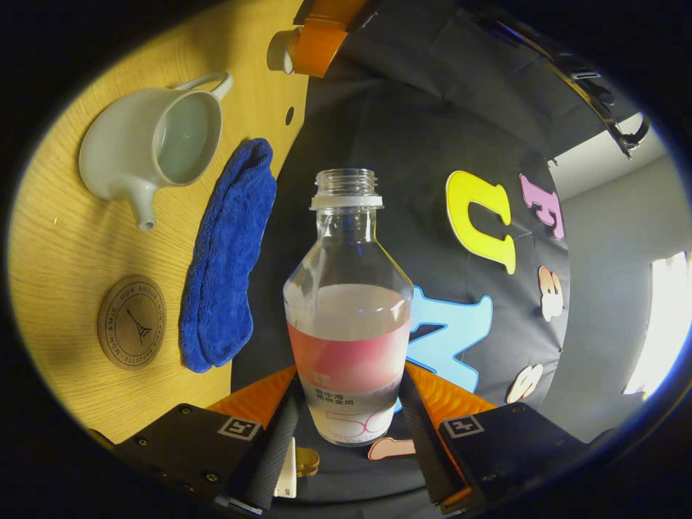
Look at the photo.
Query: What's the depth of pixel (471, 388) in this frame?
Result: 49.6 cm
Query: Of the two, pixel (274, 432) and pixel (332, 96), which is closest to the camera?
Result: Pixel (274, 432)
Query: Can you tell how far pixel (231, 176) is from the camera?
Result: 25.8 cm
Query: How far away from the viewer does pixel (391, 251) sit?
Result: 53.0 cm
